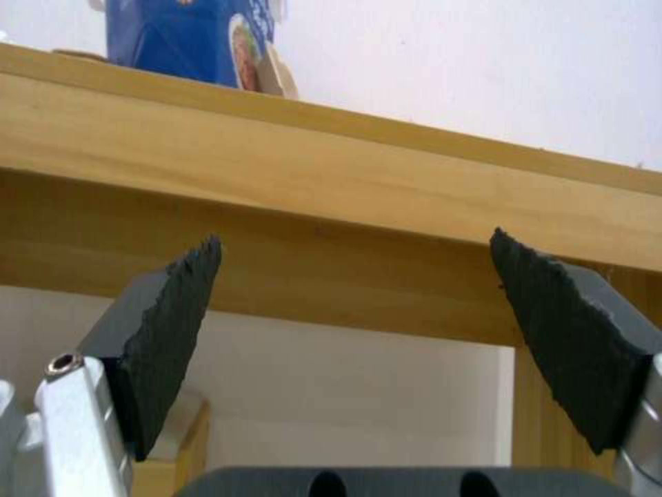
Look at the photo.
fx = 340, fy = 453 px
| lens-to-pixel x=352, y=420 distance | 738 millimeters |
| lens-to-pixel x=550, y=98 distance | 840 millimeters |
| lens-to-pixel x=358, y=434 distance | 738 millimeters |
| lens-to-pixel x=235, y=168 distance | 386 millimeters |
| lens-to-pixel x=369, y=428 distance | 741 millimeters |
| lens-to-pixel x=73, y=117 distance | 371 millimeters |
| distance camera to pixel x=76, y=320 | 708 millimeters |
